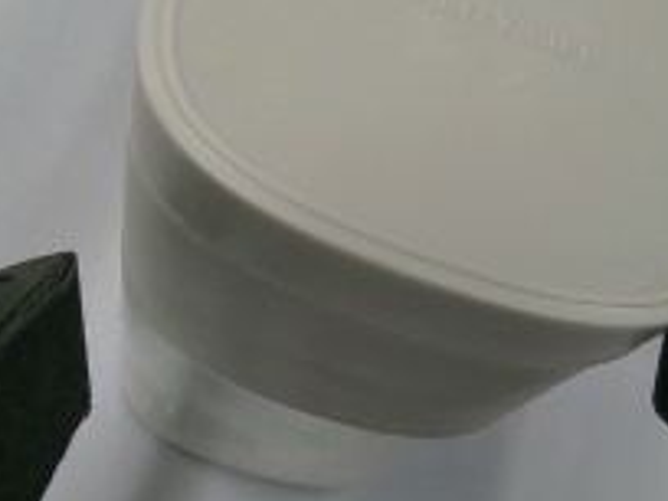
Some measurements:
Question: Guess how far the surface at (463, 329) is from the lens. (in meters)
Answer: It's about 0.075 m away.

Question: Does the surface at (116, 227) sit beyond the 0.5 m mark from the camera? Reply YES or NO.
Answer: NO.

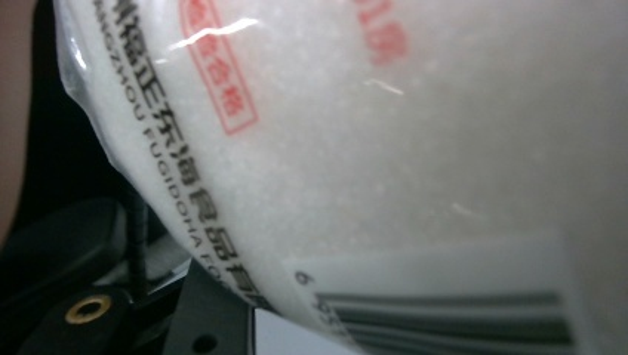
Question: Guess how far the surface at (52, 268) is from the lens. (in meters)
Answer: It's about 0.193 m away.

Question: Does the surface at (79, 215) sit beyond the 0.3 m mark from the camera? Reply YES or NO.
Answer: NO.

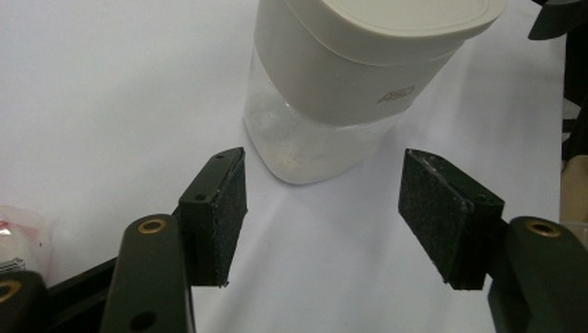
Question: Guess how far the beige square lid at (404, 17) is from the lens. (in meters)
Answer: It's about 0.114 m away.

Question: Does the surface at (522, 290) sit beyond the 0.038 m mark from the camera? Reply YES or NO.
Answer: YES.

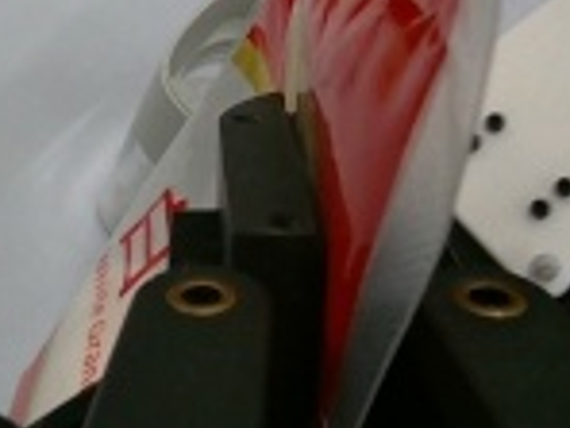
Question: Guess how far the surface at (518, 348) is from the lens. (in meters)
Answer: It's about 0.071 m away.

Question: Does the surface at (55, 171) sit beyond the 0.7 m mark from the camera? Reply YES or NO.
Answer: NO.

